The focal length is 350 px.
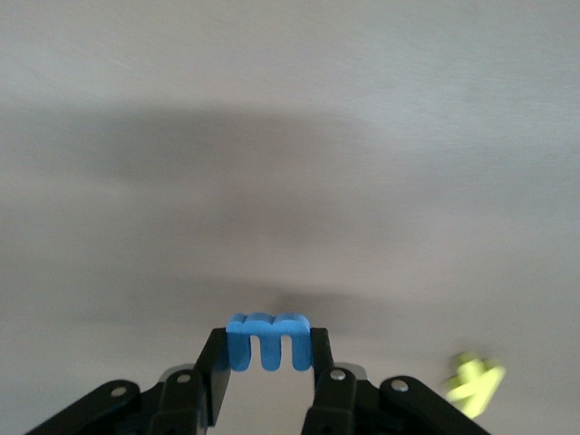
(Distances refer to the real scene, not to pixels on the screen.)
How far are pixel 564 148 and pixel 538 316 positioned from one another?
89 mm

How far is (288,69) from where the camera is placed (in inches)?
6.17

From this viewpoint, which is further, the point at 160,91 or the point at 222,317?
the point at 222,317

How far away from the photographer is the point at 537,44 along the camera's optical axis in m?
0.151

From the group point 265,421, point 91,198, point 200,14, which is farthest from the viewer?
point 265,421

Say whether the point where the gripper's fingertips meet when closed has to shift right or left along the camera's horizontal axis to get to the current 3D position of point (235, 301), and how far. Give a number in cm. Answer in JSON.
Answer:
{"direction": "left", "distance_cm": 2.0}

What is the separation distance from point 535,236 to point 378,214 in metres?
0.080

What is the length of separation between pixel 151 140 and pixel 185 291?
3.13 inches

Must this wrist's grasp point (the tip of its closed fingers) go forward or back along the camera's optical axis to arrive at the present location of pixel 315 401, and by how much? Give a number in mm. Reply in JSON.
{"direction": "back", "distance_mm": 64}

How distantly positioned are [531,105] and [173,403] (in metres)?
0.187

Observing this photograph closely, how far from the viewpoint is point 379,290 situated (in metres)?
0.183

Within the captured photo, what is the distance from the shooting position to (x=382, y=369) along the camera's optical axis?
19.6 centimetres

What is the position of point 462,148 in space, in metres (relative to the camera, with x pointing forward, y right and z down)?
(0.164, 0.080, -0.033)

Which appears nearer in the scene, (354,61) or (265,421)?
(354,61)

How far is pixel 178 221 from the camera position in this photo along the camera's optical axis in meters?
0.177

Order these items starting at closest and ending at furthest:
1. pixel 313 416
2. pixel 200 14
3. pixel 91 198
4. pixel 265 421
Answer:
pixel 313 416 → pixel 200 14 → pixel 91 198 → pixel 265 421

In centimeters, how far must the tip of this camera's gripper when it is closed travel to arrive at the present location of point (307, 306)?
3.3

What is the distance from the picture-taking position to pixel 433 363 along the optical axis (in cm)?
19.4

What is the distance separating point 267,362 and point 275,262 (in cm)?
5.1

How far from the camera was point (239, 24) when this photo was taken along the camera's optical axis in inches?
6.01

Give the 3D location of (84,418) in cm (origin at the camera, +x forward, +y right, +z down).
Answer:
(9.5, -5.7, 5.5)

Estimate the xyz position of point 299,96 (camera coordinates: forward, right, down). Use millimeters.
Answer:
(160, 3, -56)

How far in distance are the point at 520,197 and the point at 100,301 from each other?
224 mm

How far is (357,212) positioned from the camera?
173 mm

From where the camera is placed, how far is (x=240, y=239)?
17.8 centimetres

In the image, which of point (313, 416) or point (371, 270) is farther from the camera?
point (371, 270)

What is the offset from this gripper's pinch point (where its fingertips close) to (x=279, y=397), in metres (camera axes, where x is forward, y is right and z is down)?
(0.039, 0.004, 0.044)
